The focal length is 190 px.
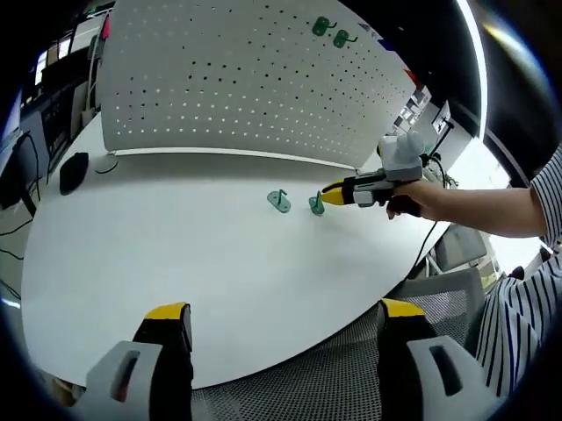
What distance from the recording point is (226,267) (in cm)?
21.6

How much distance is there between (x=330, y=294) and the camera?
0.805 feet

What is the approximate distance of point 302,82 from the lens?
0.941 ft

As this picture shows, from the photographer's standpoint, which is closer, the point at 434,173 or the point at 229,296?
the point at 229,296

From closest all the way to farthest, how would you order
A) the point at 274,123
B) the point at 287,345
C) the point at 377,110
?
the point at 287,345
the point at 274,123
the point at 377,110

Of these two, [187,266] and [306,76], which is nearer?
[187,266]

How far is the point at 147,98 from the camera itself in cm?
19.8

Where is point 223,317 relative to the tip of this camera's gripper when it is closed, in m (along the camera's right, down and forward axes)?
(-0.062, 0.060, 0.051)

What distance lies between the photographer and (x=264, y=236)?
0.27 m

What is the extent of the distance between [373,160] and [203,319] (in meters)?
0.90

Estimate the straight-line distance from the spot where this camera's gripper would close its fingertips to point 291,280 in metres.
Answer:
0.12

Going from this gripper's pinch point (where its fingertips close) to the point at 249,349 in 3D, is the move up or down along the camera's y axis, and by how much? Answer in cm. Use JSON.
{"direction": "down", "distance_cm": 9.2}

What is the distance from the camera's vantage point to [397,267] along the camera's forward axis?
1.131ft

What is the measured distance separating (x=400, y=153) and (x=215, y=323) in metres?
0.32

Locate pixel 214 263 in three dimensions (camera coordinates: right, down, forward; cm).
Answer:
(-8.3, 5.7, 21.3)

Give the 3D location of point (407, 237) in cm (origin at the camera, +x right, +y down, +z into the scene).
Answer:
(35.9, 5.8, 44.8)

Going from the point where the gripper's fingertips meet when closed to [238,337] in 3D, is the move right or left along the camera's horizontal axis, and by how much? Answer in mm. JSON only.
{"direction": "left", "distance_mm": 45}

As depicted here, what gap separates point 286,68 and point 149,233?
0.34 meters

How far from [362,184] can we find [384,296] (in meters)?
0.20

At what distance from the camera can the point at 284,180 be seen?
37.9cm

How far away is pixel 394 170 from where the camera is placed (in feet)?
0.76

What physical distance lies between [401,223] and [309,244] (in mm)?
380

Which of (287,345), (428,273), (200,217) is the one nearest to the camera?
(287,345)

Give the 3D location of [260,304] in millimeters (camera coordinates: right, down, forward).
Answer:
(-26, 104, 202)

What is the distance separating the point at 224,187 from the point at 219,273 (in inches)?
6.03

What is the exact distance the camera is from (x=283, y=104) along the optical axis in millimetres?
318
